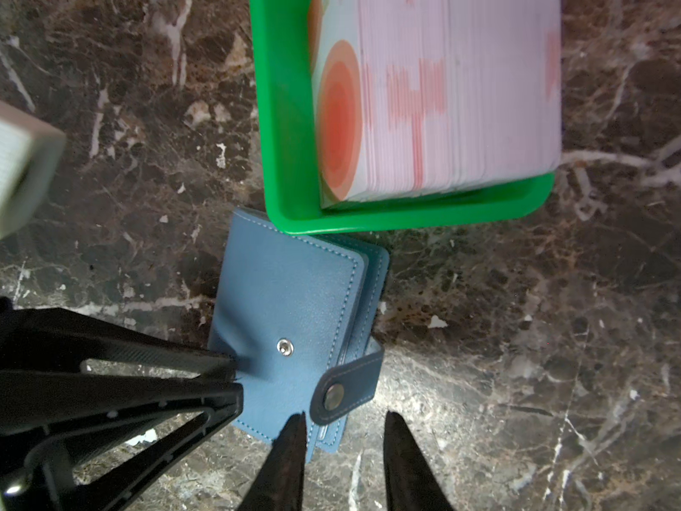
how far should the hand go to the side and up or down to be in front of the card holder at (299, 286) 2.1 centimeters left, 1.9 centimeters up.
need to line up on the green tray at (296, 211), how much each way 1.9 centimeters left, 5.3 centimeters up.
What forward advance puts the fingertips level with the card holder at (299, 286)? 5.2 centimeters.
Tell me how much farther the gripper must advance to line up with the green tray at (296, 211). 4.9 centimeters.
